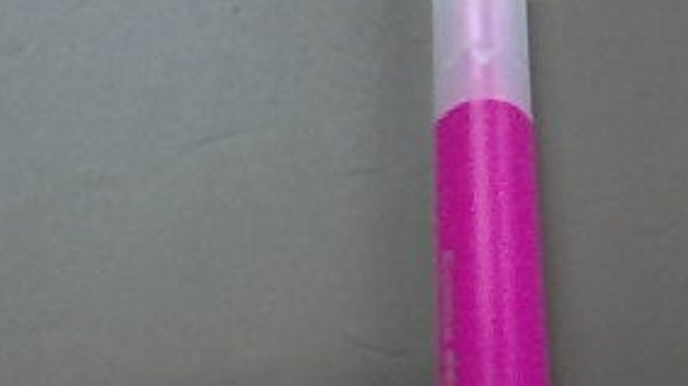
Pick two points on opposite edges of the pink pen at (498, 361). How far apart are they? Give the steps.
True size ≈ 1.5 cm
Edges: (441, 363), (546, 360)
Size in pixels = √((546 - 441)² + (363 - 360)²) = 105 px
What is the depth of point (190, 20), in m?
0.19
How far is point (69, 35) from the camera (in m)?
0.19
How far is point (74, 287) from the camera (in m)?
0.18
